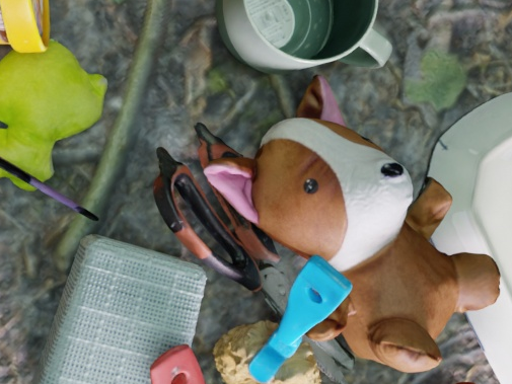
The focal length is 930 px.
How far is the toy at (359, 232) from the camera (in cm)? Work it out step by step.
Edges: (264, 135), (438, 365)
True size: about 19.3 cm
Apparent size = sqrt((438 - 264)^2 + (365 - 135)^2) = 288 px
Distance = focal length * true size / apparent size = 930 * 19.3 / 288 = 62.3 cm
